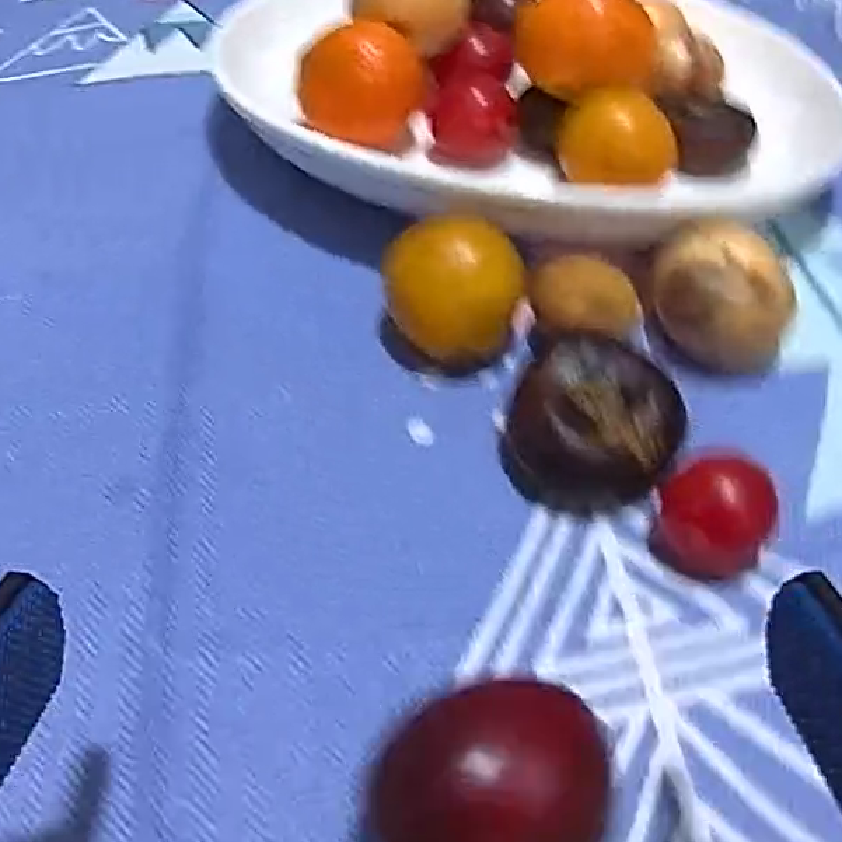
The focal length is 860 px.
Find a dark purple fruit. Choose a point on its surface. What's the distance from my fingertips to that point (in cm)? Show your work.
Where the fingertips would meet: at (410, 568), depth ≈ 13.1 cm
Dark purple fruit: at (594, 423), depth ≈ 19.2 cm
Forward = object depth − fingertip depth = 19.2 − 13.1 = 6.1 cm
Right of the fingertips ≈ 4.2 cm
Down from the fingertips ≈ -1.7 cm
Distance = √(forward² + right² + down²) = √(6.1² + 4.2² + (-1.7)²) = 7.6 cm
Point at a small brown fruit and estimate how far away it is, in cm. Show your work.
Location: (583, 297)
Edge pixels: (528, 289), (640, 300)
Size in pixels = √((640 − 528)² + (300 − 289)²) = 113 px
True size ≈ 3.1 cm
Depth = focal length × true size / size in pixels = 860 × 3.1 / 113 = 23.6 cm
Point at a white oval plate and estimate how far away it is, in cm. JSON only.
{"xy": [790, 150], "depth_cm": 31.5}
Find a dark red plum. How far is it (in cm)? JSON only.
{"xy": [492, 790], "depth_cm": 11.1}
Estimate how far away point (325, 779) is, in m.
0.14
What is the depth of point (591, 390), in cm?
19.8
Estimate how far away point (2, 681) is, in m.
0.09
